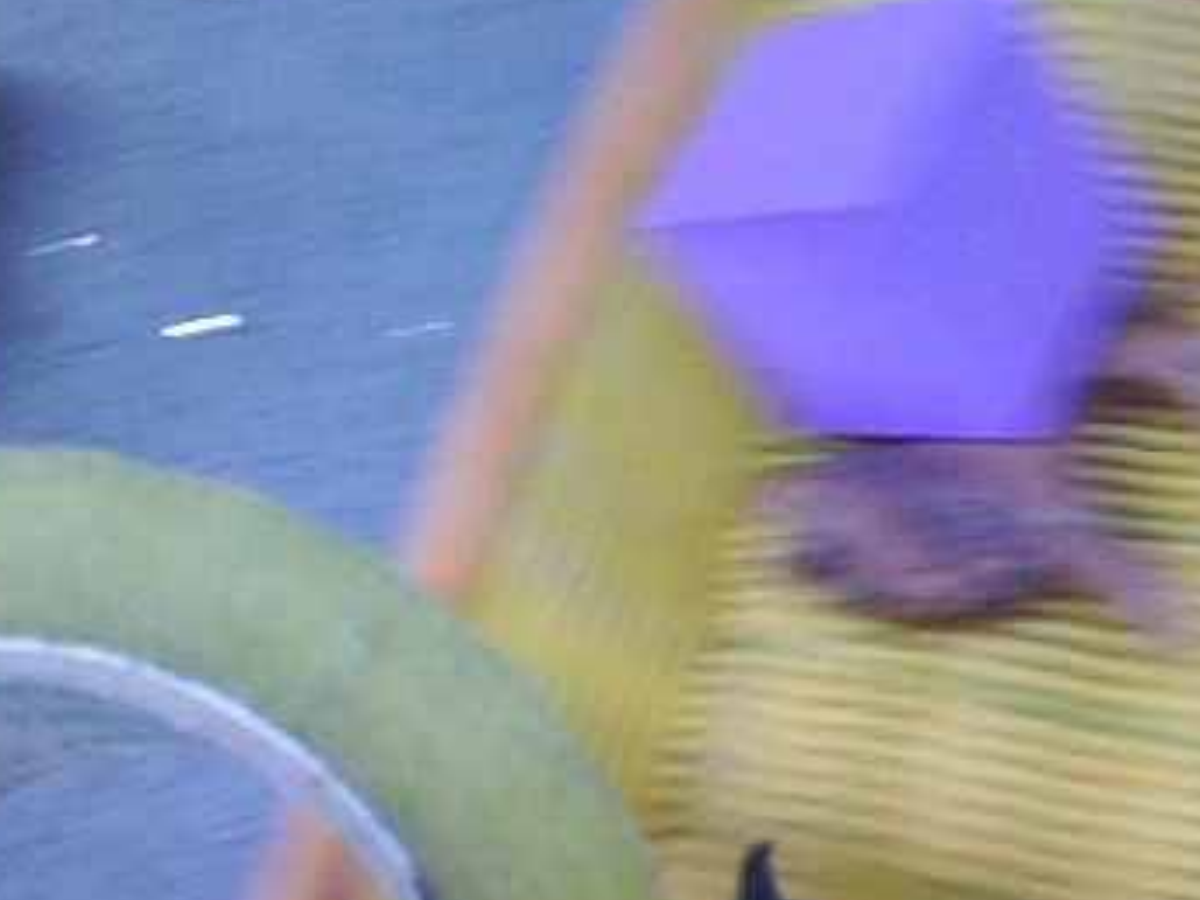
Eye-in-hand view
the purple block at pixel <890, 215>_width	7.9 cm
